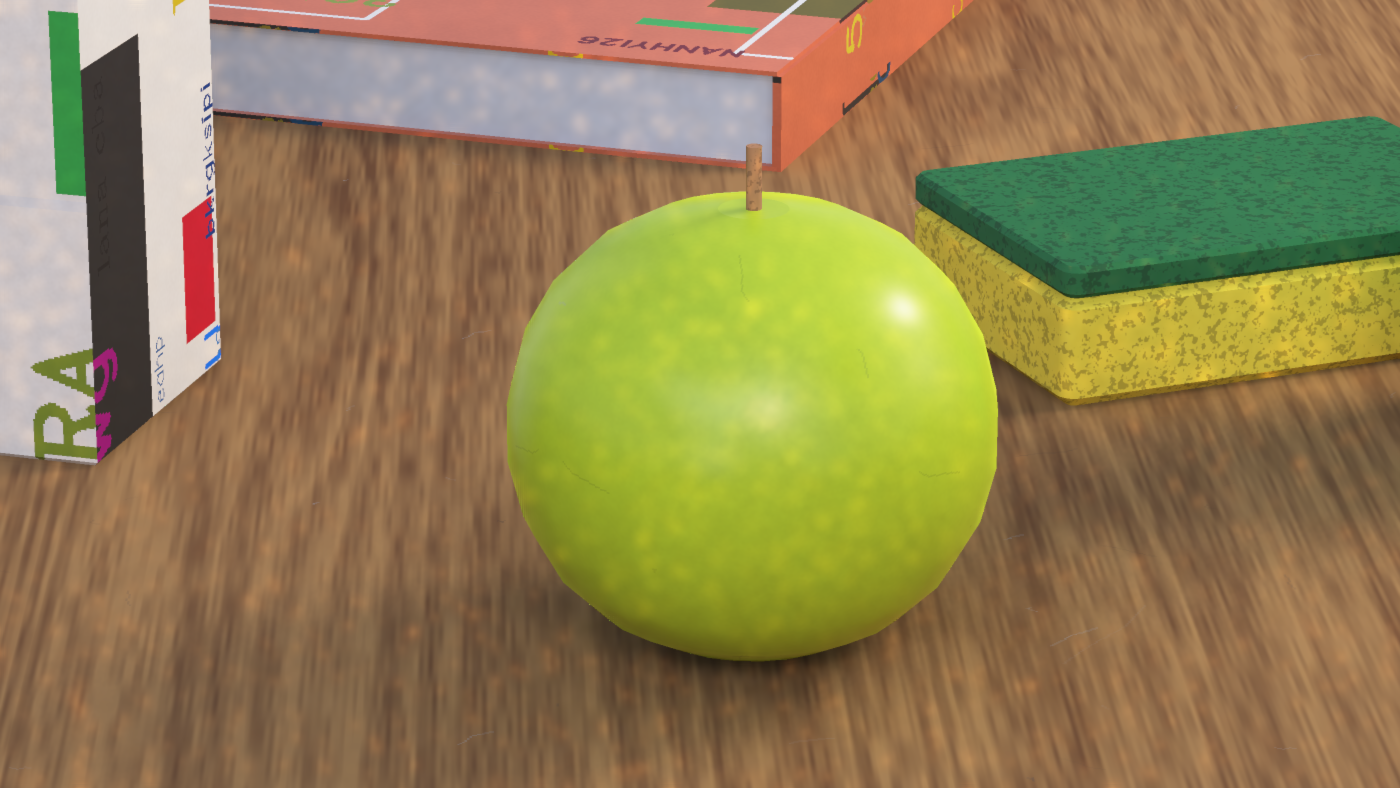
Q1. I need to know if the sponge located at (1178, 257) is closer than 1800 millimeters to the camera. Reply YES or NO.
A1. YES

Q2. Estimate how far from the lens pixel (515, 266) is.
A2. 944 millimeters

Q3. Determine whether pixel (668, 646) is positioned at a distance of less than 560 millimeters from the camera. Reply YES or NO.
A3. NO

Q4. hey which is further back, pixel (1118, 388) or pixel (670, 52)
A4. Pixel (670, 52)

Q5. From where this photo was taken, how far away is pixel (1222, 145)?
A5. 930 millimeters

